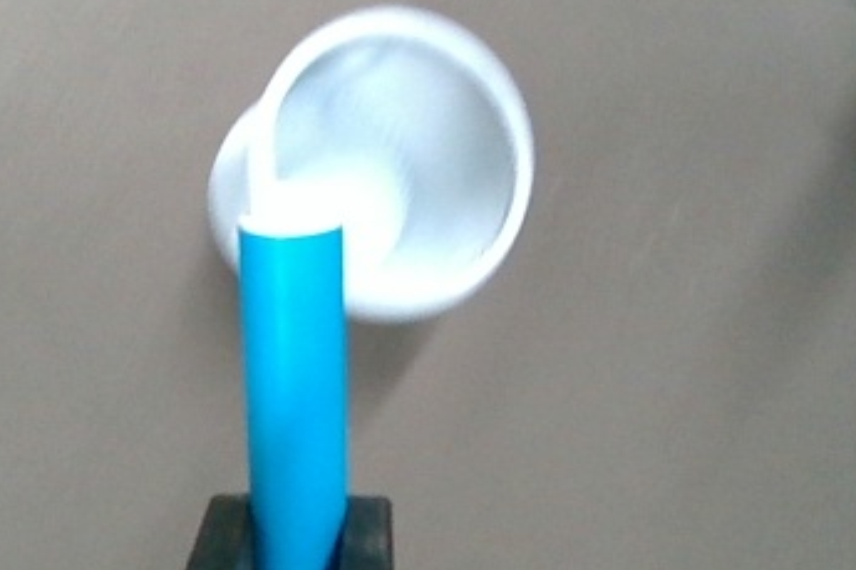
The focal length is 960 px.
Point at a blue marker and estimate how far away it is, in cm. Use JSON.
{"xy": [294, 306], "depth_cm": 13.6}
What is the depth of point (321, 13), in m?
0.389
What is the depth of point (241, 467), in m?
0.364
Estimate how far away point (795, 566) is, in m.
0.439
